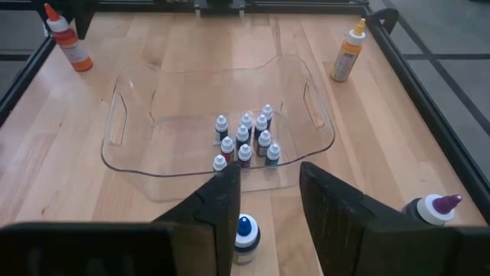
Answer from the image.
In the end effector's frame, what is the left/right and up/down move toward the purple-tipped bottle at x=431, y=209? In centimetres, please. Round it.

right 18, then down 10

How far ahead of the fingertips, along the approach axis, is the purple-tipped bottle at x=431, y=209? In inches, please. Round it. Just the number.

5

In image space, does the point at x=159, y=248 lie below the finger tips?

yes

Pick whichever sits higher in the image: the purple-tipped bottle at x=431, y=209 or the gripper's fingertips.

the gripper's fingertips

